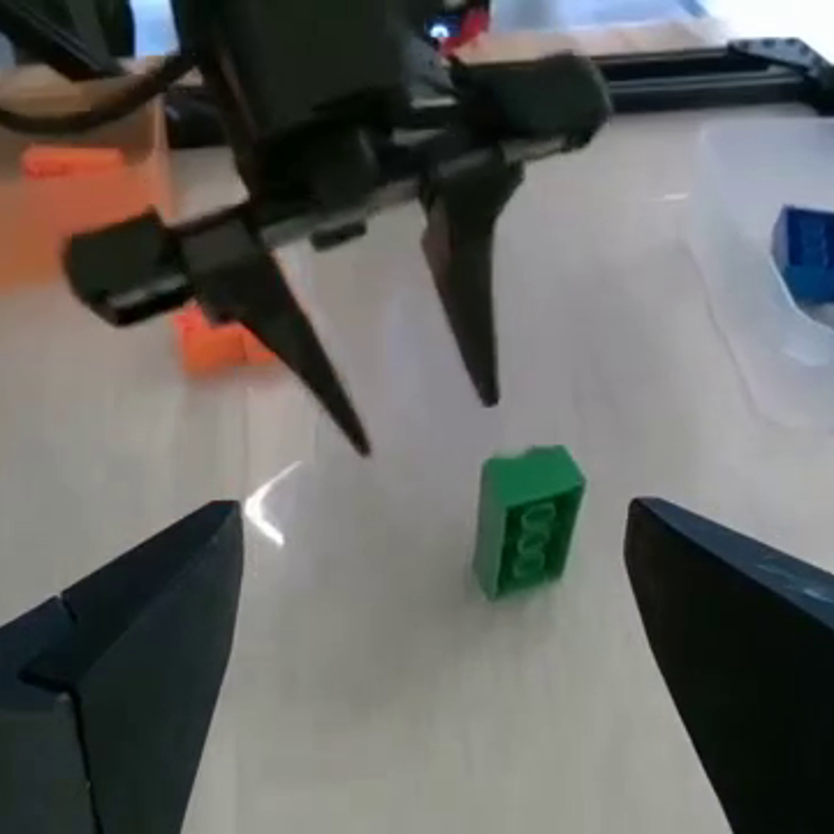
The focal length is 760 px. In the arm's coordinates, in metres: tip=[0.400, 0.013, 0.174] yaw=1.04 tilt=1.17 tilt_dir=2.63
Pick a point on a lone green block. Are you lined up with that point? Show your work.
Lone green block: pixel (529, 522)
Spot straight below the gripper: below the image
Gap right in the image ≈ 0.034 m
Gap up in the image ≈ 0.098 m
Image right, in the arm's axes = (cos(yaw), sin(yaw)) = (cos(1.04), sin(1.04)) = (0.506, 0.862)
Image up, in the arm's axes = (-sin(yaw), cos(yaw)) = (-0.862, 0.506)
Move = gap right * image right + gap up * image up = 0.034 * (0.506, 0.862) + 0.098 * (-0.862, 0.506) = (-0.067, 0.079) m
New position = tip + move = (0.400, 0.013) + (-0.067, 0.079) = (0.333, 0.092) m
Distance to move = sqrt((-0.067)^2 + 0.079^2) = 0.104 m
Lined up (within 0.02 m)? 0.104 >= 0.02, so no
